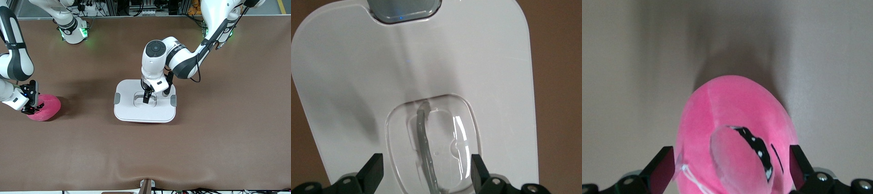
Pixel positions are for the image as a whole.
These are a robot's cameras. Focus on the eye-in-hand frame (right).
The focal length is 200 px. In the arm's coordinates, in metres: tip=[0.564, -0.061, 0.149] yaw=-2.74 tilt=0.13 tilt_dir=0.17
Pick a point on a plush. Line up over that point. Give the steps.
Plush: pixel (733, 123)
Going straight down, the gripper lands at: (732, 149)
Gap right in the image ≈ -0.002 m
Gap up in the image ≈ 0.016 m
Image right, in the arm's axes = (cos(yaw), sin(yaw)) = (cos(-2.74), sin(-2.74)) = (-0.920, -0.391)
Image up, in the arm's axes = (-sin(yaw), cos(yaw)) = (0.391, -0.920)
Move = gap right * image right + gap up * image up = -0.002 * (-0.920, -0.391) + 0.016 * (0.391, -0.920) = (0.008, -0.014) m
Goal = tip + move = (0.564, -0.061) + (0.008, -0.014) = (0.572, -0.075) m
Distance to move = sqrt(0.008^2 + (-0.014)^2) = 0.016 m
Lined up before the move (within 0.02 m)? 0.016 < 0.02, so yes
